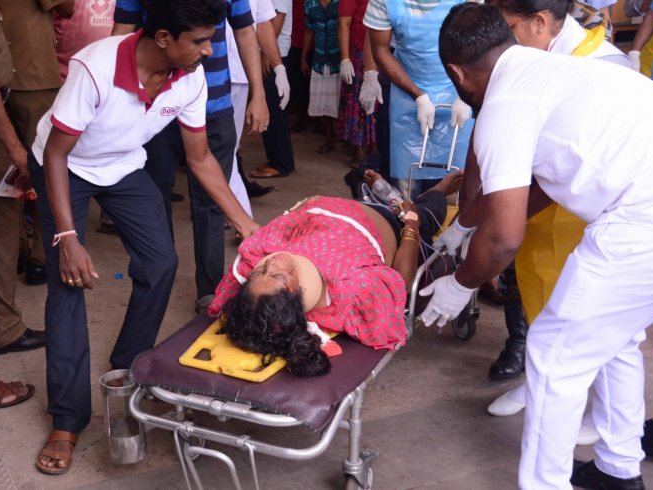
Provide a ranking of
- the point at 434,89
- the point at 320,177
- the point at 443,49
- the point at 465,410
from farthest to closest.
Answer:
1. the point at 320,177
2. the point at 434,89
3. the point at 465,410
4. the point at 443,49

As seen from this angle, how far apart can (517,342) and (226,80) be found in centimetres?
158

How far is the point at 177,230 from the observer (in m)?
4.65

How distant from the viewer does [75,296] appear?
254 centimetres

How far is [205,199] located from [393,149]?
36.4 inches

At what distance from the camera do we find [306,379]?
2.19 meters

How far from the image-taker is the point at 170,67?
242cm

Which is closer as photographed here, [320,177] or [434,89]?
[434,89]

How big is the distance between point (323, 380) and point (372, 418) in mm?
763

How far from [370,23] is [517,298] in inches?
53.4

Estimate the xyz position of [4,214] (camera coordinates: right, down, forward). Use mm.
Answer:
(-1247, -118, 3133)

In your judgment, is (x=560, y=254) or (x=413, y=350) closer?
(x=560, y=254)

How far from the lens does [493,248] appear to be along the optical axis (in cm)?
209

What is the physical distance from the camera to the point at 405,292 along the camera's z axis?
258 cm

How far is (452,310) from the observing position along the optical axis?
8.20 ft

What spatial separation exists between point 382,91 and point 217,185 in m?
2.08

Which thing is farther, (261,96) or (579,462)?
(261,96)

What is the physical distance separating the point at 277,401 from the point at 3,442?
115 cm

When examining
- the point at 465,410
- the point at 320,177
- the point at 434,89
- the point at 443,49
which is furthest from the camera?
the point at 320,177

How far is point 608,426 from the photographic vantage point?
239 cm

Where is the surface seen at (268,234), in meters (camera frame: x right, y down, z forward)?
(-0.20, -0.04, 2.77)

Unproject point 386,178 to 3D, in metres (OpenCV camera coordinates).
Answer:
(0.30, -0.33, 4.02)

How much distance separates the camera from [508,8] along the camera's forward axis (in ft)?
8.53
